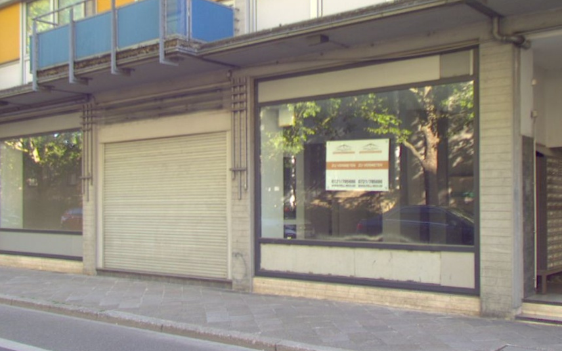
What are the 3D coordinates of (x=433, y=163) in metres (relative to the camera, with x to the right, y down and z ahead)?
(3.78, -0.29, 16.86)

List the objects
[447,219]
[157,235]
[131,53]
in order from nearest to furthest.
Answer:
1. [131,53]
2. [157,235]
3. [447,219]

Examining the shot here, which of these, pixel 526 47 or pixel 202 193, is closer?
pixel 526 47

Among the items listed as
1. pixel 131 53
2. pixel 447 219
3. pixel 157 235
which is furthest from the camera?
pixel 447 219

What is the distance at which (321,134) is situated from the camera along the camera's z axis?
1825 cm

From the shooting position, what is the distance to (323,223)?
64.0 ft

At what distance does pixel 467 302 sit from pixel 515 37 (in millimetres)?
3162

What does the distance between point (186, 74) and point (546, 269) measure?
20.3 ft

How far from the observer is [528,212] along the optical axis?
8270 mm

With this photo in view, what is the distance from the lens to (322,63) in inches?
379

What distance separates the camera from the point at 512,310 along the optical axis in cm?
801

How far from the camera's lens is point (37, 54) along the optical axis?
11618 mm

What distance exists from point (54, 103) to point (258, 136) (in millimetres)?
5514

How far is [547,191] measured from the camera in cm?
864

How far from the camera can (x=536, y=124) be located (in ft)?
28.3

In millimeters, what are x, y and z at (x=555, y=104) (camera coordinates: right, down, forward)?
(3960, -998, 10008)

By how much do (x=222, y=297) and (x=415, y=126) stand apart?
6.98 m

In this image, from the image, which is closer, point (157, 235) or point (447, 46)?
point (447, 46)

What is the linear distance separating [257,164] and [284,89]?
1.22 m

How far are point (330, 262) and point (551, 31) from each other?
4.07 meters

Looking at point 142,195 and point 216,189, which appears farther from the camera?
point 142,195

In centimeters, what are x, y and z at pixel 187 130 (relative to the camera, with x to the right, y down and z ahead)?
(-165, -76, 1139)

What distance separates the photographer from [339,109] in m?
10.9
